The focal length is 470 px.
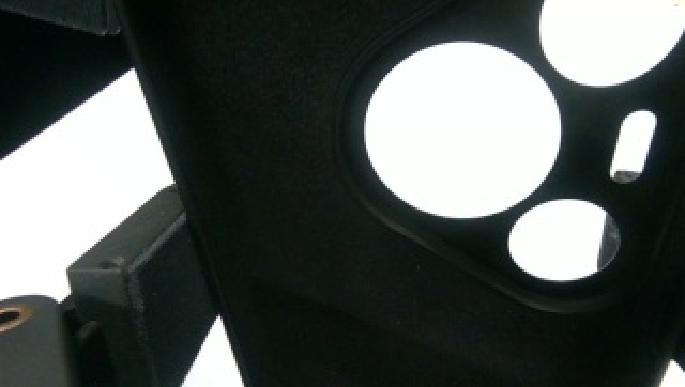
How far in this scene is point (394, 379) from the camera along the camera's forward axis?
3.33 inches

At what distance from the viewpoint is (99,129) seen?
398mm

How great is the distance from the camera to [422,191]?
0.844ft

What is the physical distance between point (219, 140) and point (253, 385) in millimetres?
49

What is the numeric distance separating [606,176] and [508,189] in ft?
0.597

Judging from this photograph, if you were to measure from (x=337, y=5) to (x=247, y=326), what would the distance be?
0.057 meters

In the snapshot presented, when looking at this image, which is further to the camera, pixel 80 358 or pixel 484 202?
pixel 484 202

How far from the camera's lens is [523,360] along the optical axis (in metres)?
0.079

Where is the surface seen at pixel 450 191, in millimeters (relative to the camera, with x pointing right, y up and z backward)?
(60, 1, -252)

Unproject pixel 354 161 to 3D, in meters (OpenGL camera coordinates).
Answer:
(0.002, 0.005, -0.071)

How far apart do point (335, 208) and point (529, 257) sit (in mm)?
168

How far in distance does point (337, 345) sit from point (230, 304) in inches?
0.81

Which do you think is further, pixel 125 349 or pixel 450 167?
pixel 450 167

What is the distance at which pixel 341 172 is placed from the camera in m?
0.072

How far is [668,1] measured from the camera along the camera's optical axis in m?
0.309

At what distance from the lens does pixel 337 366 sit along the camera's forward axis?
8.6cm

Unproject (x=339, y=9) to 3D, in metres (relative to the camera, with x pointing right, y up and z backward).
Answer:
(0.000, 0.024, -0.062)

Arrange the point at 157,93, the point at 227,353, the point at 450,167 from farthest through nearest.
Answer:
the point at 450,167, the point at 227,353, the point at 157,93

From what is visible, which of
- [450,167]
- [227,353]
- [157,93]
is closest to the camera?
[157,93]

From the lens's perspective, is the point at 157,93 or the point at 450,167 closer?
the point at 157,93

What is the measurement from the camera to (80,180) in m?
0.358

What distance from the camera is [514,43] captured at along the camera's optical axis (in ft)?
0.200

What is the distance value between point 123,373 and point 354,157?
0.164 feet
